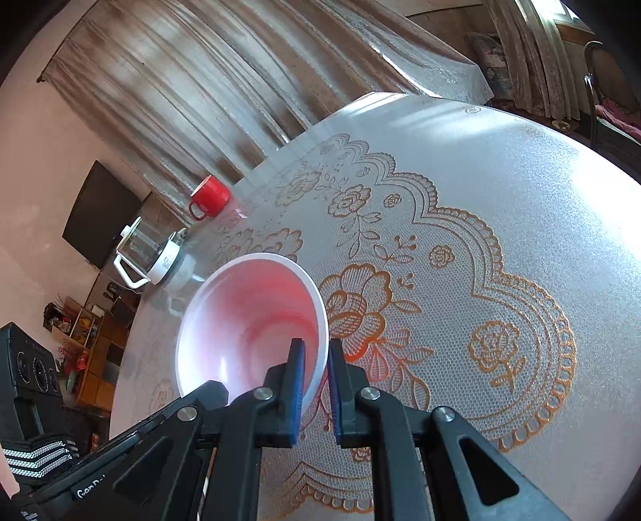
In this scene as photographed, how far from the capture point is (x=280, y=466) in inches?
5.51

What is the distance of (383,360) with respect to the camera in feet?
0.495

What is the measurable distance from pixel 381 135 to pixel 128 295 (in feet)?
8.733

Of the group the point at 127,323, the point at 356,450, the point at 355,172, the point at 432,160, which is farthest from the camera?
the point at 127,323

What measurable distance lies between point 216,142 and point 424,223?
5.499 feet

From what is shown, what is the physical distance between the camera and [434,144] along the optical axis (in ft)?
0.811

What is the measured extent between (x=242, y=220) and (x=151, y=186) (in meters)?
1.604

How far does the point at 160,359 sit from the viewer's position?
0.345 m

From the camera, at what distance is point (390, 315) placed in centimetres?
16.7

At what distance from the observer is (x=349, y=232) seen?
243mm

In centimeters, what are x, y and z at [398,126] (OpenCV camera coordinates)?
(13.5, -24.9, 32.7)

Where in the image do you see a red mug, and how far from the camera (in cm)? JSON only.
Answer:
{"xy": [210, 196], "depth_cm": 55.7}

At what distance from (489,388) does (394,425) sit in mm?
83

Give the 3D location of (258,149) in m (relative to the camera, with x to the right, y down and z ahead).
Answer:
(-0.382, -0.887, 1.480)

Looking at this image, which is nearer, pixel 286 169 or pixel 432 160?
pixel 432 160

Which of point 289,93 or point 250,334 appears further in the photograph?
point 289,93

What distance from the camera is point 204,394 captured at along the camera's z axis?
0.085 meters

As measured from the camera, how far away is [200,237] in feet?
1.857

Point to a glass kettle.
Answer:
(148, 257)
